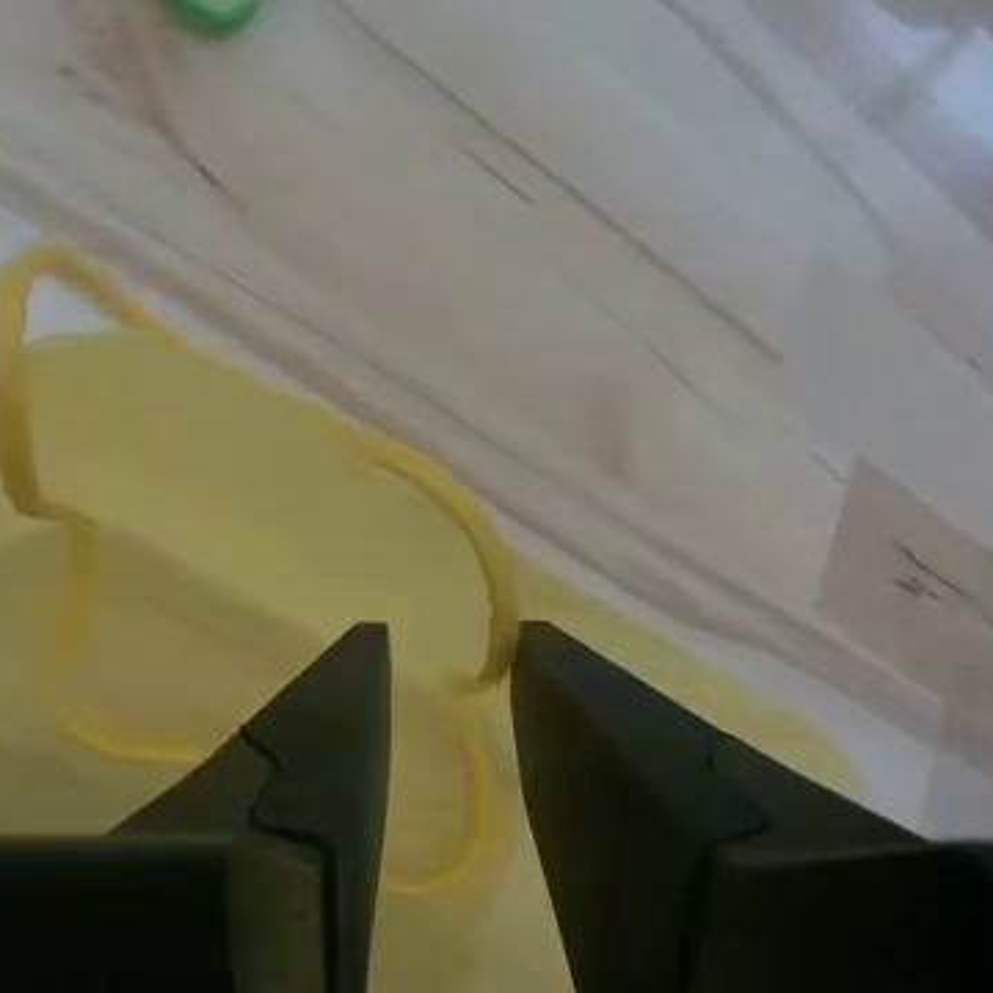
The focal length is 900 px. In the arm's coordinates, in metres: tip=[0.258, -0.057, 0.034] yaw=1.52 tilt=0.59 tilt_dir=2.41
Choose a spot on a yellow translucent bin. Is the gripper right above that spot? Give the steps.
Yellow translucent bin: at (268, 542)
Spot straight below the gripper: (305, 631)
Offset right in the picture ~ -0.007 m
Offset up in the picture ~ 0.016 m
Picture right, in the arm's axes = (cos(yaw), sin(yaw)) = (cos(1.52), sin(1.52)) = (0.051, 0.999)
Picture up, in the arm's axes = (-sin(yaw), cos(yaw)) = (-0.999, 0.051)
Move = offset right * picture right + offset up * picture up = -0.007 * (0.051, 0.999) + 0.016 * (-0.999, 0.051) = (-0.016, -0.006) m
Goal = tip + move = (0.258, -0.057) + (-0.016, -0.006) = (0.242, -0.063) m
Distance to move = sqrt((-0.016)**2 + (-0.006)**2) = 0.017 m
Lined up (within 0.02 m)? 0.017 < 0.02, so yes
